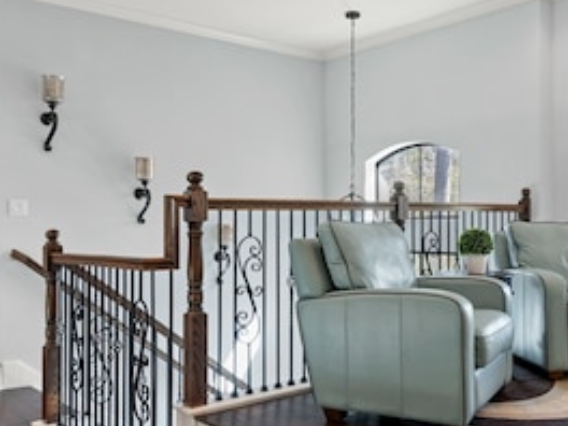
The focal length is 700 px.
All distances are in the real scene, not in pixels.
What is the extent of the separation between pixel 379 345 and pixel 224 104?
400 centimetres

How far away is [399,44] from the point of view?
6.40 meters

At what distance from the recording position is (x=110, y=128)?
5.74 metres

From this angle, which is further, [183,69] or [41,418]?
[183,69]

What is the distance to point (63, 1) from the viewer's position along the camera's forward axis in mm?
5537

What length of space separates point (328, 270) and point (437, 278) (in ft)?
2.65

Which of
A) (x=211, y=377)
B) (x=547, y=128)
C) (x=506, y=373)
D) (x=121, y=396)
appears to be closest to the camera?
(x=506, y=373)

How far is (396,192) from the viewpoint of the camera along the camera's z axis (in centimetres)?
432

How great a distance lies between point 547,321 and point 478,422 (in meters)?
1.01

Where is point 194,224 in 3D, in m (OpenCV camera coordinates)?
(-0.40, 0.06, 3.32)

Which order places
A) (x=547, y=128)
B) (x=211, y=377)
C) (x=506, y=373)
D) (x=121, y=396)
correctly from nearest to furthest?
1. (x=506, y=373)
2. (x=121, y=396)
3. (x=547, y=128)
4. (x=211, y=377)

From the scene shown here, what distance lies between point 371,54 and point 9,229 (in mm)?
3519

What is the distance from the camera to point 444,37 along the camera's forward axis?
594 cm

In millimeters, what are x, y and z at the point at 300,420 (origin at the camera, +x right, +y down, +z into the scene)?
(76, 941, 3105)

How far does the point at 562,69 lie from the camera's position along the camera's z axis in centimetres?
518

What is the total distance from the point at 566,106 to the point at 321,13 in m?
2.12

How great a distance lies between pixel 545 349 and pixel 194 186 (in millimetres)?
2062

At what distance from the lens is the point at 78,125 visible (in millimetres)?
5564

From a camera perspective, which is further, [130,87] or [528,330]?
[130,87]

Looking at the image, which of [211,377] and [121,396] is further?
[211,377]

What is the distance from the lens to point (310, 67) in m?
7.20

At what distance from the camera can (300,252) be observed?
3.22m

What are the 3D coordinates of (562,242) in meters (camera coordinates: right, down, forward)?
(1.75, 0.18, 4.27)
